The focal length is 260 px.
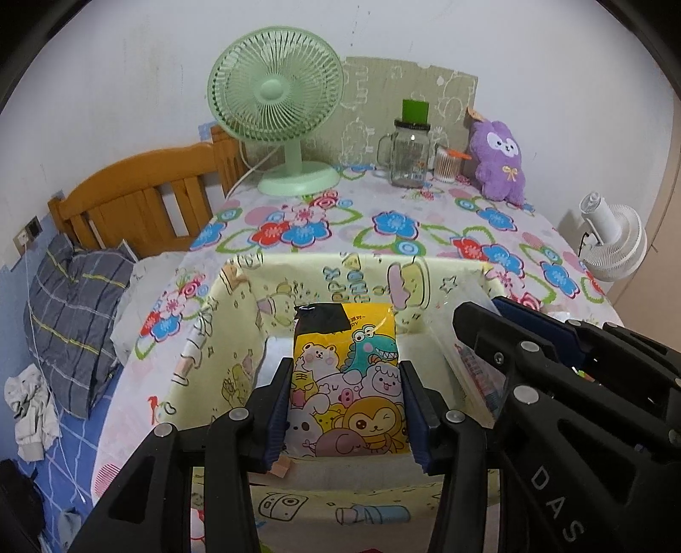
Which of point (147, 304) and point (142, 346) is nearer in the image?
point (142, 346)

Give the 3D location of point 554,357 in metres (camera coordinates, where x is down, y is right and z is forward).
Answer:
(0.020, 0.071, 0.065)

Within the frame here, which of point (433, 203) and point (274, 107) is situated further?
point (433, 203)

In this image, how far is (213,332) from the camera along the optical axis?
5.69 inches

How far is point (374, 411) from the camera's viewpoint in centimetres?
9.1

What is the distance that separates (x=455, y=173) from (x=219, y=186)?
23.76 inches

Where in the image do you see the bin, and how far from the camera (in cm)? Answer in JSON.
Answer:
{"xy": [256, 306], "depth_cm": 19.9}

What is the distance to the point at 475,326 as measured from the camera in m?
0.10

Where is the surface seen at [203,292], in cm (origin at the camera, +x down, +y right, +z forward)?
(-0.7, -17.3, 29.1)

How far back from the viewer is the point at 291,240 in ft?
1.18

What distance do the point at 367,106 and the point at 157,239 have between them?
2.425ft

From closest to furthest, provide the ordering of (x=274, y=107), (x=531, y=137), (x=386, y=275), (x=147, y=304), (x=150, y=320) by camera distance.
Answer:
(x=386, y=275) → (x=150, y=320) → (x=274, y=107) → (x=147, y=304) → (x=531, y=137)

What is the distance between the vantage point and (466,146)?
533 millimetres

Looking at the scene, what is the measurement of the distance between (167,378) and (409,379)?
232 mm

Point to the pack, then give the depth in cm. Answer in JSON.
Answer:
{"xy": [347, 383], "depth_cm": 9.9}

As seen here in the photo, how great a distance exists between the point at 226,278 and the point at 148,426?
0.549 ft

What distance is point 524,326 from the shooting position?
0.10 m

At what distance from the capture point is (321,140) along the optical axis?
0.55m

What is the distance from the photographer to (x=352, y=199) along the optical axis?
0.45 m
